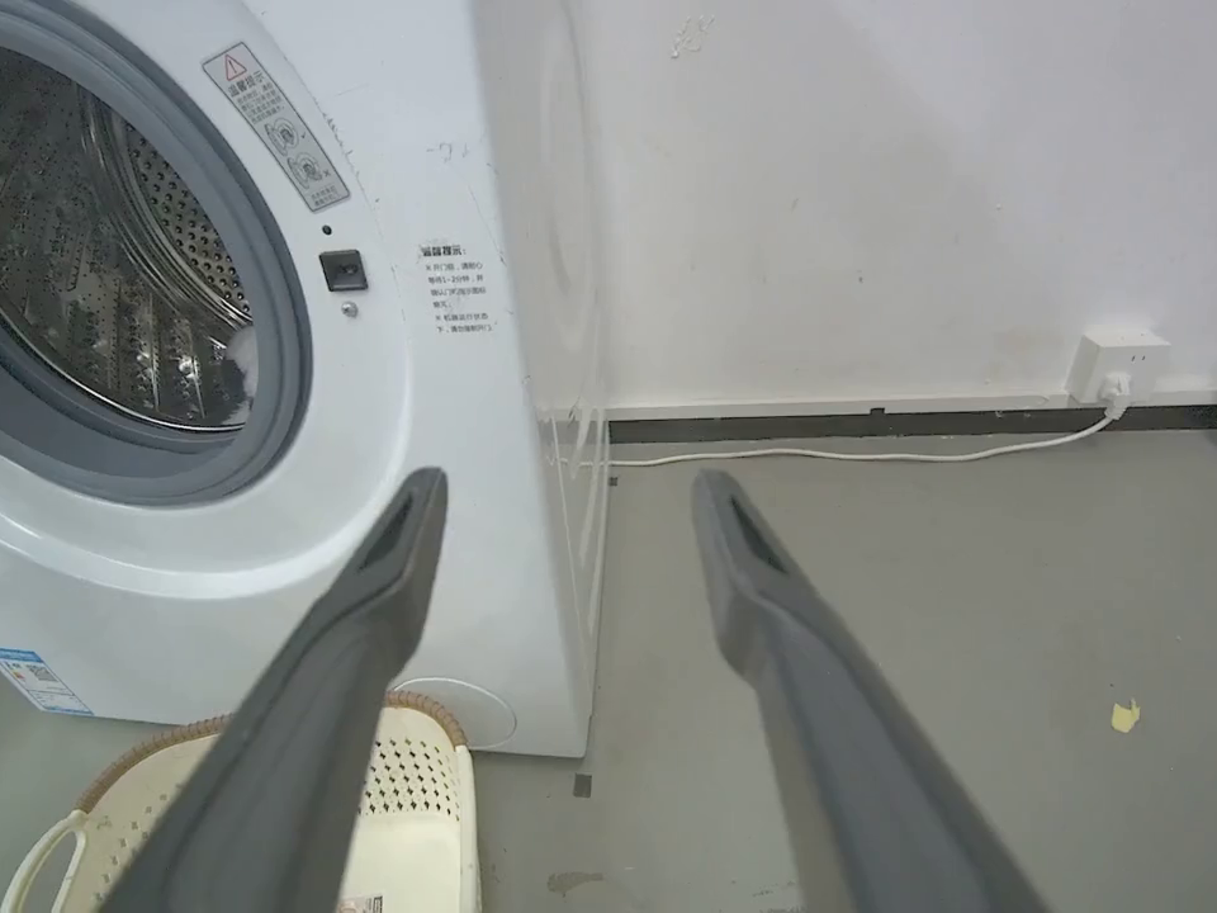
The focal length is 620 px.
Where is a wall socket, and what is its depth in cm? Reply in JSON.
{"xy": [1121, 350], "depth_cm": 78.3}
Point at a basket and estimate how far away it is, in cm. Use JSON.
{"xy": [411, 857], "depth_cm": 52.5}
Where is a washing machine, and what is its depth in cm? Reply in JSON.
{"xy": [175, 258], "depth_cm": 63.0}
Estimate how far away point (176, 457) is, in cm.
49.9
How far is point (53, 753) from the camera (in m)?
0.660
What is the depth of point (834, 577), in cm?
73.3
